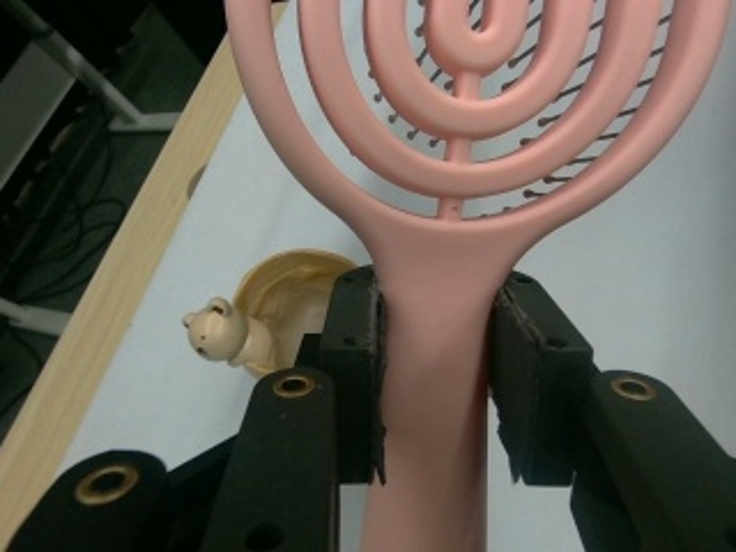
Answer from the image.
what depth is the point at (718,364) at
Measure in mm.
approximately 231 millimeters

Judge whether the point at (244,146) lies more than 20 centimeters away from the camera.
yes

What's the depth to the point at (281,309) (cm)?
approximately 28.1 centimeters

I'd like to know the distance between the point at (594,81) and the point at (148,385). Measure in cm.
approximately 35.4 centimeters

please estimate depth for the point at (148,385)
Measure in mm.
approximately 354 millimeters

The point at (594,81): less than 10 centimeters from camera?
yes

